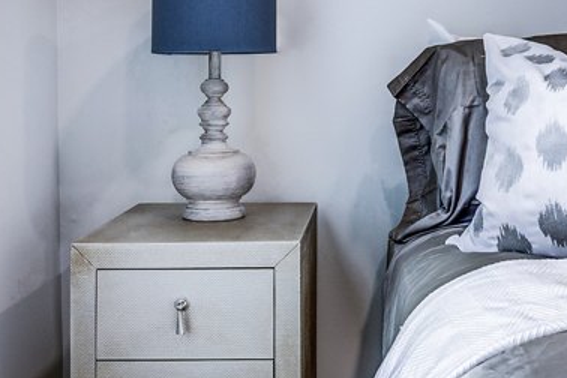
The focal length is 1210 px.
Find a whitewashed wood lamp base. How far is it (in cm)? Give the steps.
Position in the image: (213, 161)
Opposite edges: (213, 221), (215, 51)
Span in the image = √((215 - 213)² + (221 - 51)²) = 170 px
True span ≈ 38.9 cm
Depth = focal length × true span / span in the image = 1210 × 38.9 / 170 = 276.9 cm
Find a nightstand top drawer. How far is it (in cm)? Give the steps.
Position in the image: (183, 314)
Opposite edges: (96, 315), (272, 314)
Span in the image = √((272 - 96)² + (315 - 314)²) = 176 px
True span ≈ 37.2 cm
Depth = focal length × true span / span in the image = 1210 × 37.2 / 176 = 255.8 cm
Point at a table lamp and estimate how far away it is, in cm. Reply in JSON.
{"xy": [212, 26], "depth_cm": 265.1}
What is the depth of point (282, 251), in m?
2.582
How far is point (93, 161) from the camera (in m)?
3.101
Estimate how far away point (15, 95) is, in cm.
284.0
